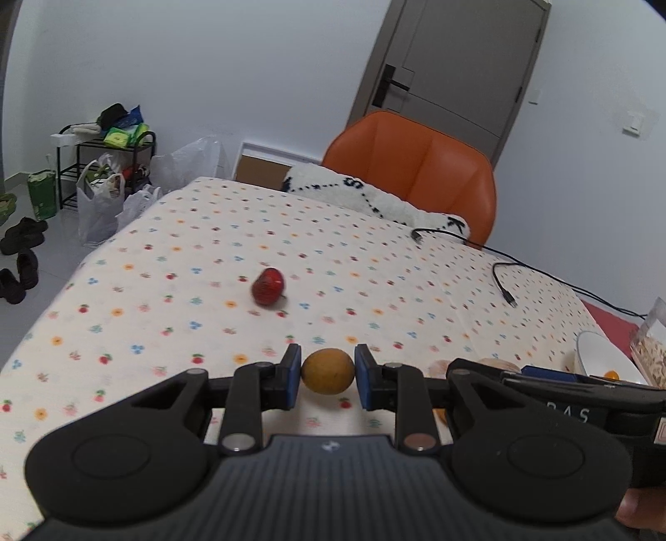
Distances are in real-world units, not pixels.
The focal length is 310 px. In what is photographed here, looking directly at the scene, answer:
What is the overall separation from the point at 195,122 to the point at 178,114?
0.379 ft

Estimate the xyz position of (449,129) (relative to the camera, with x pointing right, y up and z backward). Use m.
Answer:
(0.635, 0.792, -1.429)

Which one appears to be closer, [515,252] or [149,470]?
[149,470]

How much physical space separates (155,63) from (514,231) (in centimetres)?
204.1

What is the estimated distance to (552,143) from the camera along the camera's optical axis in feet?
3.528

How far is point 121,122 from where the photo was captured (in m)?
1.174

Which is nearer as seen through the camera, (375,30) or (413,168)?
(413,168)

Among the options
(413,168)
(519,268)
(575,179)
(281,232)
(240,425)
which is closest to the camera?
(240,425)

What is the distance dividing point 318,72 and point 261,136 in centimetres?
44.2

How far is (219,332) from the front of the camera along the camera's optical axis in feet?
0.602

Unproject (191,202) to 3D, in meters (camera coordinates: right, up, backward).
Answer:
(-0.153, 0.083, -0.310)

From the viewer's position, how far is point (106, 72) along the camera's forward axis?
3.622 ft

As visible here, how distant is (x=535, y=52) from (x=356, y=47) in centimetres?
105.8

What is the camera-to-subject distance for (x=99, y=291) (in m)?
0.170

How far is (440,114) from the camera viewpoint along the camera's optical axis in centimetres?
138.4

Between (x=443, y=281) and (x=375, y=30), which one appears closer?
(x=443, y=281)

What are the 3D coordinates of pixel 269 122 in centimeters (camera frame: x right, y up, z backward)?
(-30.5, 78.9, -140.6)

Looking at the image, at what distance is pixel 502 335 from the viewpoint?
0.922ft

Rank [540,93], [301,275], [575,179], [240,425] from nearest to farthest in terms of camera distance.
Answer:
[240,425] < [301,275] < [575,179] < [540,93]

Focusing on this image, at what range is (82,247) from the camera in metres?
1.201

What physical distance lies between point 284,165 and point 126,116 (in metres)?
0.908

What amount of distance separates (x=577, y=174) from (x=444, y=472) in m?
1.417

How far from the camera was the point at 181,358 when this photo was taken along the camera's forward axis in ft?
0.518
